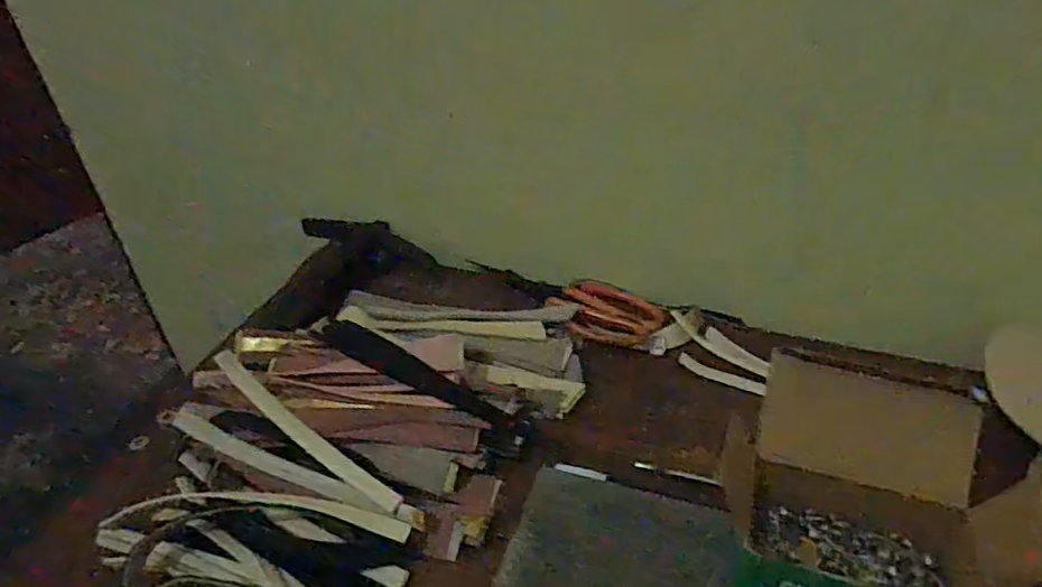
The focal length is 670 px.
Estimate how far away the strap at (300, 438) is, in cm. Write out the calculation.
Opposite edges: (215, 356), (397, 511)
True span: about 16.0 cm
Span in the image = sqrt((397 - 215)^2 + (511 - 356)^2) = 239 px
Depth = focal length * true span / span in the image = 670 * 16.0 / 239 = 44.9 cm
